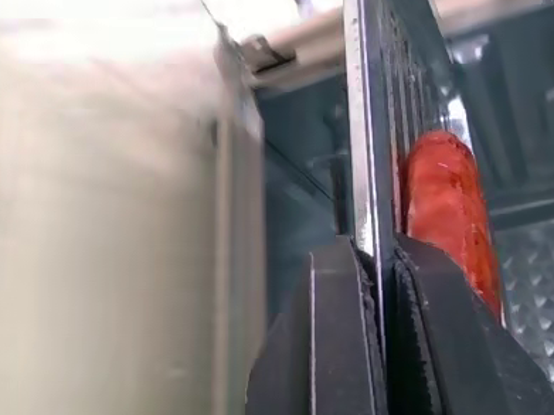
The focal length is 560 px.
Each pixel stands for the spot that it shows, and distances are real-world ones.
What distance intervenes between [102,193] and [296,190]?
0.12 m

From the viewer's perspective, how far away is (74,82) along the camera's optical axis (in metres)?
0.22

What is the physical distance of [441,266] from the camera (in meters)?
0.08

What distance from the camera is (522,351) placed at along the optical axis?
0.07 metres

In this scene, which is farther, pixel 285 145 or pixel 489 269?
pixel 285 145

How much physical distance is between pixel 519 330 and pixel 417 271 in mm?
233

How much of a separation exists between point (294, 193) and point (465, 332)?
240mm

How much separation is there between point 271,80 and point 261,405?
0.613ft

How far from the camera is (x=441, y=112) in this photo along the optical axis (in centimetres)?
21.9

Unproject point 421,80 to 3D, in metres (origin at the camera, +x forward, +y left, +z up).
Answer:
(0.183, -0.047, 0.042)

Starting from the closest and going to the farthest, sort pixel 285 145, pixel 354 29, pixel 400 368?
1. pixel 400 368
2. pixel 354 29
3. pixel 285 145

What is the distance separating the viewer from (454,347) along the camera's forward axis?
2.52 inches

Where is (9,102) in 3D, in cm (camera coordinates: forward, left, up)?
(18.3, 8.7, 3.4)

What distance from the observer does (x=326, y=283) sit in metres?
0.07

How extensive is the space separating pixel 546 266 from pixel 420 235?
207 mm

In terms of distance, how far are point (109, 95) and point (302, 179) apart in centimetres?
11.0

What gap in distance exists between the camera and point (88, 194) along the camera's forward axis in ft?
0.68

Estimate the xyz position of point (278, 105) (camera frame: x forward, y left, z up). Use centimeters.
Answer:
(24.7, -0.1, 4.5)

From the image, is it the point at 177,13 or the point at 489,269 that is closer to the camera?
the point at 489,269

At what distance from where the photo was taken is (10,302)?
16.5 cm

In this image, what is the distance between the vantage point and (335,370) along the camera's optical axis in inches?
2.45

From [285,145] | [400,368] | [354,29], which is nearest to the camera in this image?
[400,368]

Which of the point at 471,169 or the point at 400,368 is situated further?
the point at 471,169
